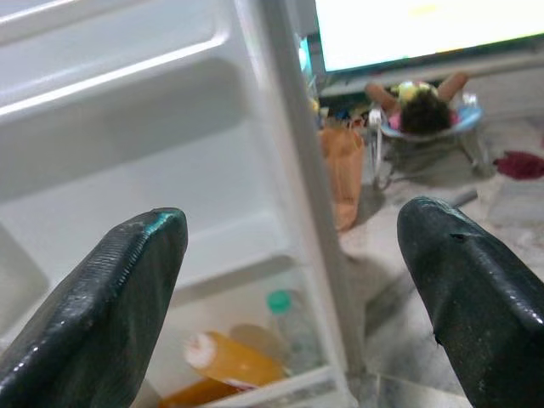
farther from camera (the point at (131,381) vs the green cap near (279,300)): green cap near (279,300)
farther from camera (the point at (123,246) vs the orange bottle near (230,362)): orange bottle near (230,362)
farther from camera (the point at (284,347) vs the point at (445,338)): point at (284,347)
